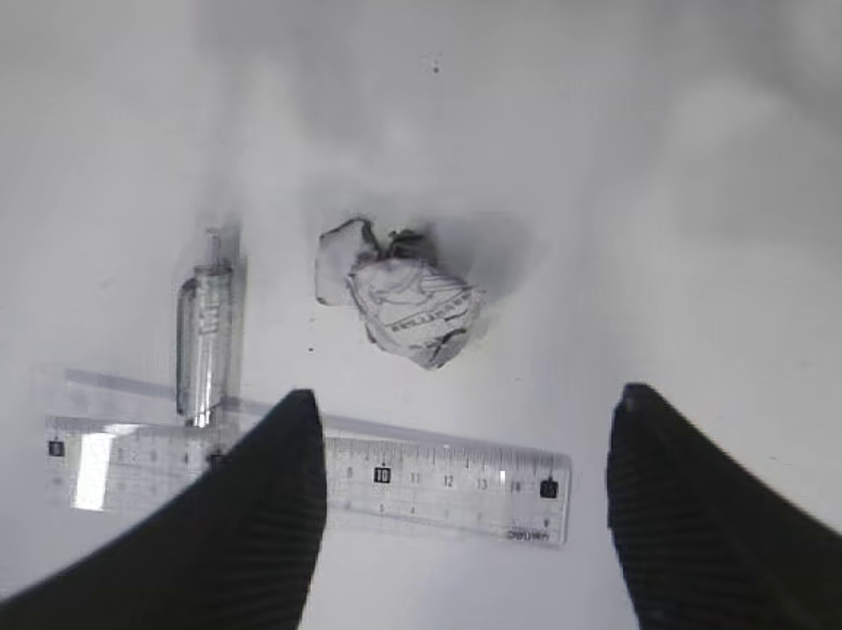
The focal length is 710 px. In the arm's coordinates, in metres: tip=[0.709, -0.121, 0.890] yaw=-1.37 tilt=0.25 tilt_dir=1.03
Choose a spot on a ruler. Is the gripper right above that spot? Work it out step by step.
Ruler: pixel (381, 481)
Going straight down, the gripper lands at: (513, 267)
Offset right in the image: about -0.039 m
Offset up in the image: about -0.068 m
Image right, in the arm's axes = (cos(yaw), sin(yaw)) = (cos(-1.37), sin(-1.37)) = (0.199, -0.980)
Image up, in the arm's axes = (-sin(yaw), cos(yaw)) = (0.980, 0.199)
Move = offset right * image right + offset up * image up = -0.039 * (0.199, -0.980) + (-0.068) * (0.980, 0.199) = (-0.074, 0.025) m
Target = tip + move = (0.709, -0.121) + (-0.074, 0.025) = (0.635, -0.096) m
Distance to move = sqrt((-0.074)^2 + 0.025^2) = 0.078 m
Lined up (within 0.02 m)? 0.078 >= 0.02, so no
